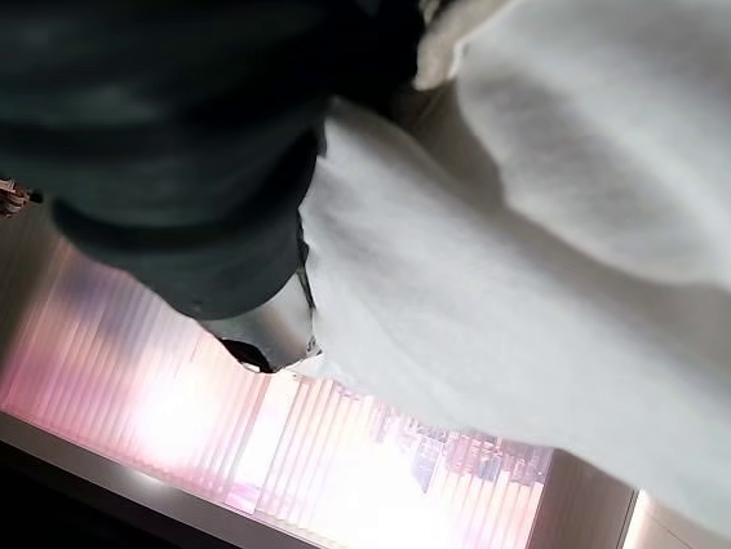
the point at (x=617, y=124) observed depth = 6.4 cm
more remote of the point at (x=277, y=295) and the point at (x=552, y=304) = the point at (x=277, y=295)
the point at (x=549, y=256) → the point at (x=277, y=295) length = 5.6 cm
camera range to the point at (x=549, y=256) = 6.9 cm
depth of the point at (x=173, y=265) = 6.8 cm
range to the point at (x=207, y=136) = 5.5 cm
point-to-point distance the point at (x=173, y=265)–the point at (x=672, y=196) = 7.9 cm
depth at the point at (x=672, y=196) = 6.4 cm
